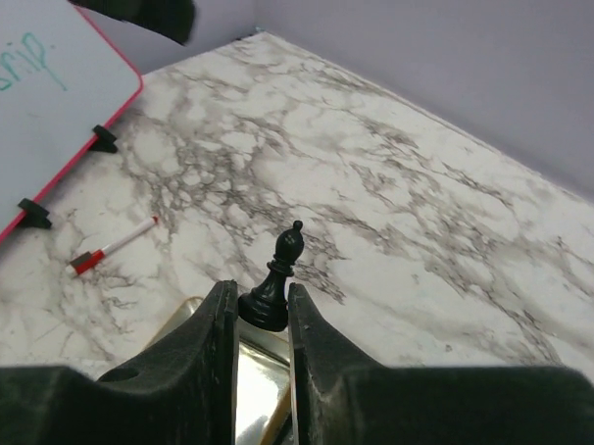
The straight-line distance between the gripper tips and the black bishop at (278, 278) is 0.4 inches.
